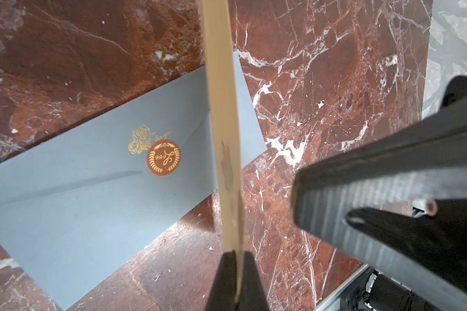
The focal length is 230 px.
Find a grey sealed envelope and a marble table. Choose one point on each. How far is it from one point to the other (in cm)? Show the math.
Grey sealed envelope: at (68, 212), depth ≈ 16.8 cm
Marble table: at (50, 14), depth ≈ 15.0 cm
Offset in the image plane ≈ 12.6 cm
Depth offset = 16.8 − 15.0 = 1.8 cm
Straight-line distance = √(offset in the image plane² + depth offset²) = √(12.6² + 1.8²) = 12.7 cm
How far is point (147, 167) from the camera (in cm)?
19.6
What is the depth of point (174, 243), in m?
0.220
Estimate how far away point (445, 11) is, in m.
0.577
